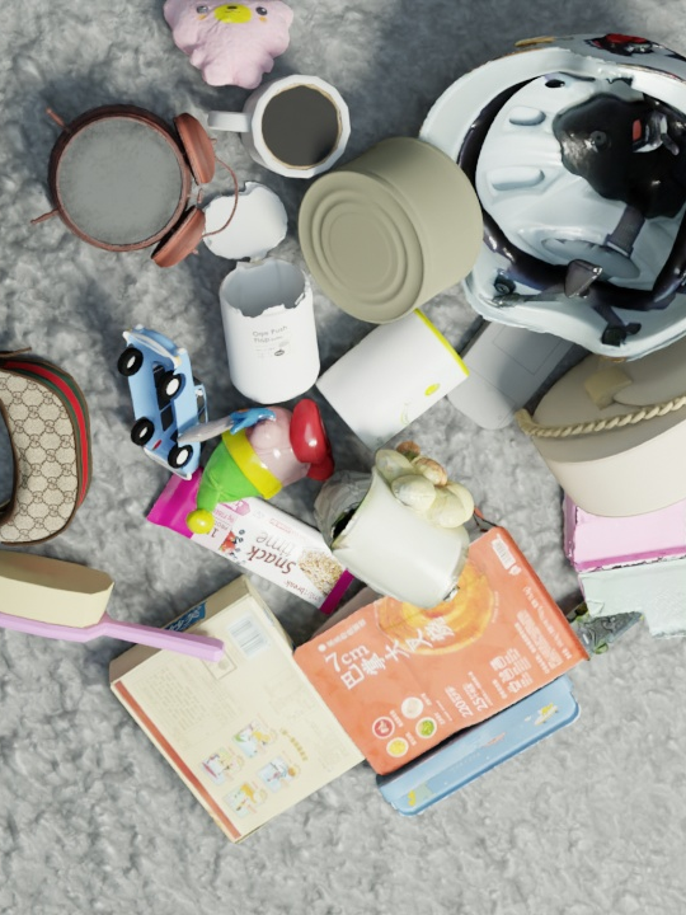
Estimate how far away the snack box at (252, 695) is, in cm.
108.0
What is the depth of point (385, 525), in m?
0.926
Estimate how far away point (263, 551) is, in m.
1.047
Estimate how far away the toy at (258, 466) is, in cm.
98.3
